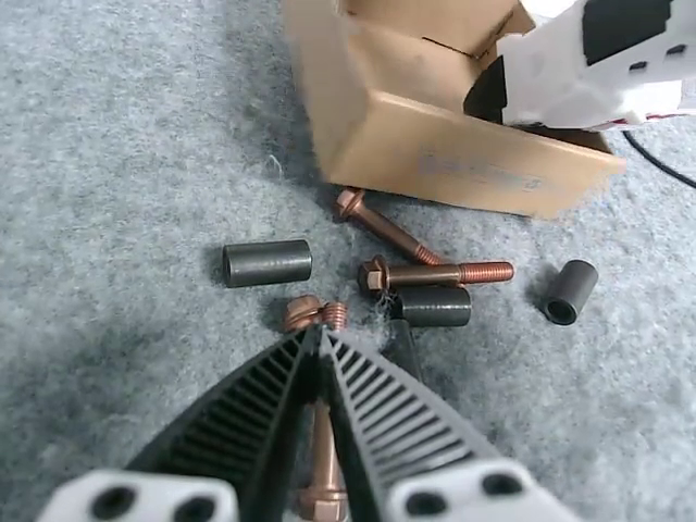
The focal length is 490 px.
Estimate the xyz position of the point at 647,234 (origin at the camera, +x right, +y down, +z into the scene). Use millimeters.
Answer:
(187, -16, 307)

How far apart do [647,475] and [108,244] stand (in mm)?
245

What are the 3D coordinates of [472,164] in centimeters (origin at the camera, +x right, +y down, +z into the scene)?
(5.6, -4.3, 22.1)

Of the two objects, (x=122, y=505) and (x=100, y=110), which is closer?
(x=122, y=505)

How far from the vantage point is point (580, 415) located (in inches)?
8.58

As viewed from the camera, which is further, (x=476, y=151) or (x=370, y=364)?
(x=476, y=151)

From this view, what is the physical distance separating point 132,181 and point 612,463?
0.239 metres

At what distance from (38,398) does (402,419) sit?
0.130m

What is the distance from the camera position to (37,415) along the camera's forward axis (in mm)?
157

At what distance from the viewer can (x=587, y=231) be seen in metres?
0.292

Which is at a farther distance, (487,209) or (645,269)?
(645,269)

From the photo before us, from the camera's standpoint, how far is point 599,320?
0.835 feet

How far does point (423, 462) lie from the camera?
0.272 feet

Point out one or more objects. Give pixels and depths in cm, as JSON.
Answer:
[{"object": "held bolt", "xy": [321, 446], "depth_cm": 16.7}]

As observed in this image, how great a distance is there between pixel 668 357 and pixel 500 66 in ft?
0.561

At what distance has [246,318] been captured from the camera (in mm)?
196

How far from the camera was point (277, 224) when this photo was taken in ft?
0.741

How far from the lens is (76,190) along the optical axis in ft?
0.668
